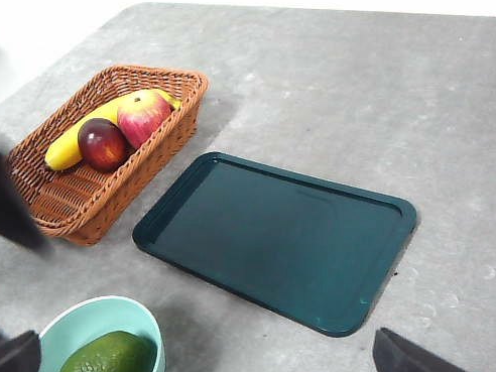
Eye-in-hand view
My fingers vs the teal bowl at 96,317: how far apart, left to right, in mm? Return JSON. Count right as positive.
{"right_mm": -98}
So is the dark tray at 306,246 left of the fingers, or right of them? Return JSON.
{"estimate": "right"}
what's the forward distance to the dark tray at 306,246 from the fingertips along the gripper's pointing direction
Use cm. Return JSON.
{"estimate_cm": 30.4}
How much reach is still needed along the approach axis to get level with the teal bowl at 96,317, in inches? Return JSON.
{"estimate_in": 9.7}
